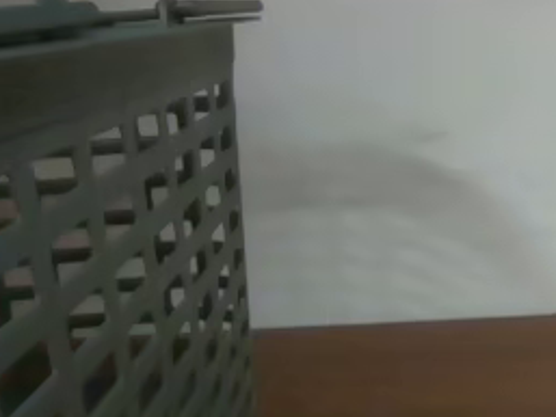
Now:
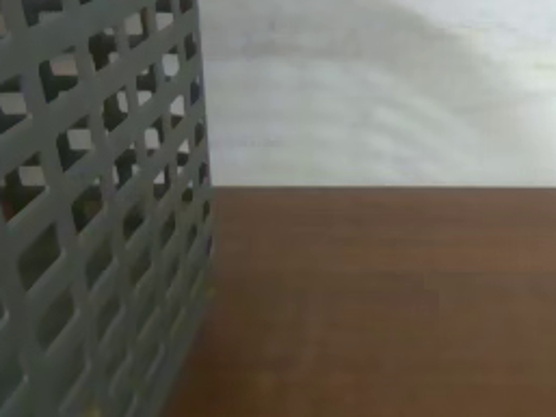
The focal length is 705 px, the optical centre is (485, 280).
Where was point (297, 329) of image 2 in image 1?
out of view
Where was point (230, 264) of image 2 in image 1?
[267, 409]
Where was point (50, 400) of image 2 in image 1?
out of view
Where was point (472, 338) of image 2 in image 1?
out of view
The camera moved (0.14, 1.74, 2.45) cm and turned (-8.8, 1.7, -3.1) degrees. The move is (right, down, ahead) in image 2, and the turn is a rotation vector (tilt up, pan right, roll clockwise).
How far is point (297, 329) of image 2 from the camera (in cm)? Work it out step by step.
In image 1: out of view, so can't triangulate
Estimated depth ≈ 43.5 cm
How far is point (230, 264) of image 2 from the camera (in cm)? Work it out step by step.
In image 1: (267, 409)
Lens distortion: small
Without the rotation = (267, 409) rotated by (8.8, -1.7, 3.1) degrees = (244, 288)
Disparity in y = 288 − 264 = 24 px
Pixels from centre = 288 − 280 = 8 px
Depth = (focal length × move down − pixels from centre × move ahead) / disparity = (705 × 1.74 − 8 × 2.45) / 24 = (1226.7 − 19.6) / 24 = 1207.1 / 24 = 50.3 cm
